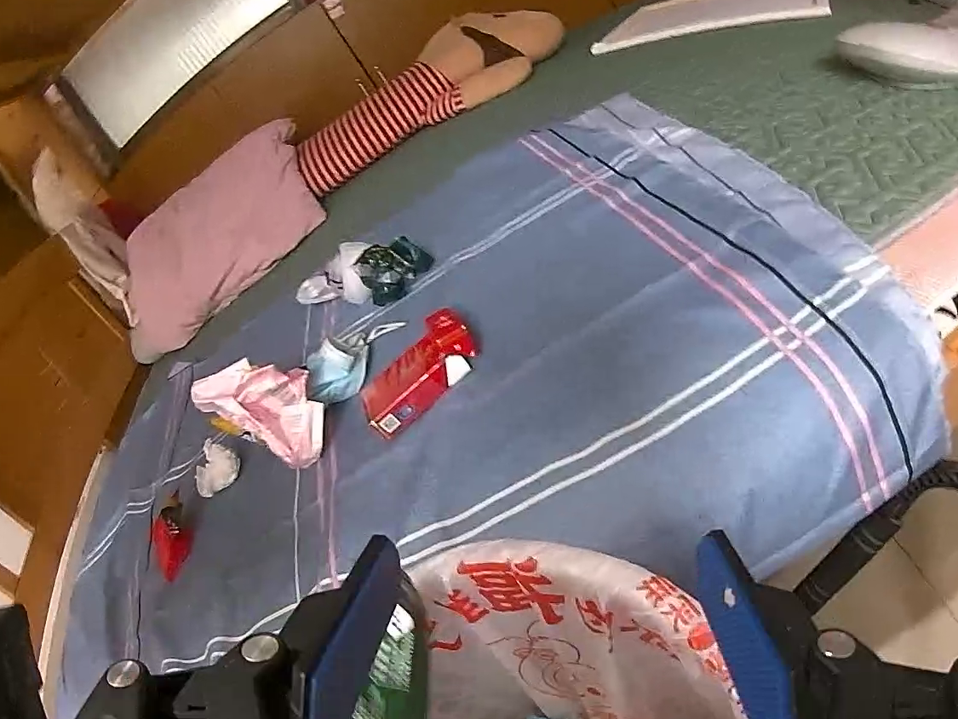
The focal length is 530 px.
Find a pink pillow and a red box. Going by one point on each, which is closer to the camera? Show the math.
Pink pillow: pixel (244, 214), depth ≈ 90.7 cm
Red box: pixel (415, 379), depth ≈ 37.6 cm
Depths: 37.6 < 90.7
Closer to the camera: red box
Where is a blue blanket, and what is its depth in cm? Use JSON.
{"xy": [698, 356], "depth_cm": 30.7}
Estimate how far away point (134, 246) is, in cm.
90.3
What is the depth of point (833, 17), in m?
0.604
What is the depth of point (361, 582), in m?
0.093
